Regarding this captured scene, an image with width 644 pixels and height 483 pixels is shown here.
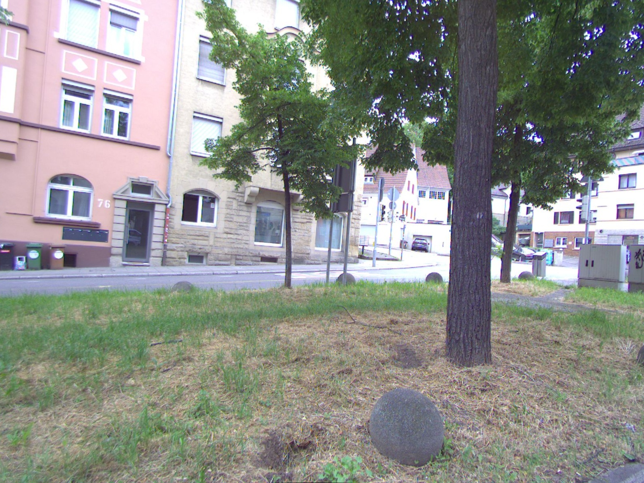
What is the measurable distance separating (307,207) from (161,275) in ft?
24.7

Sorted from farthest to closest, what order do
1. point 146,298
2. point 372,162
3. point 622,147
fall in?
point 622,147
point 146,298
point 372,162

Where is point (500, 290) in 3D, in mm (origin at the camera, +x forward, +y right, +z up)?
(10390, 4663, -1229)

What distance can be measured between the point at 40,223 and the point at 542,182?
16.9m

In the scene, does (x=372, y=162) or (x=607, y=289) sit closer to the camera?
(x=372, y=162)

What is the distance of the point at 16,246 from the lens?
46.0ft

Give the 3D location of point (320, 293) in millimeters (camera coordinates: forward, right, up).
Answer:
(7216, -32, -908)

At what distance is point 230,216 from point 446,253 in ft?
49.7

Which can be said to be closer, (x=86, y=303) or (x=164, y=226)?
(x=86, y=303)

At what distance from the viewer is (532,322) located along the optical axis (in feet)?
19.3

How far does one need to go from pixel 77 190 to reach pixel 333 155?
1617 centimetres

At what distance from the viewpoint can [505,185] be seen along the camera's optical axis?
40.9 feet

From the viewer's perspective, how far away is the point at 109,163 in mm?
15587

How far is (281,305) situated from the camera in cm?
624

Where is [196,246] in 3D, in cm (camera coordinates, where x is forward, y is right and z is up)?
(1727, -552, -21)

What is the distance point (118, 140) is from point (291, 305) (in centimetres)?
1314

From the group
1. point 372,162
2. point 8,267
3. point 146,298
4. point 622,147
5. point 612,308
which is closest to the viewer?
point 372,162

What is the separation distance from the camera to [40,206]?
14.5m

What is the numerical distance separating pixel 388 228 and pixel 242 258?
101ft

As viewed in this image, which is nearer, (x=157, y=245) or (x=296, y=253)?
(x=157, y=245)

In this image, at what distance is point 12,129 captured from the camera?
13815 millimetres

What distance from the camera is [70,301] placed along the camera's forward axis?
6215 millimetres

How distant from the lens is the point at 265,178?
1800 centimetres
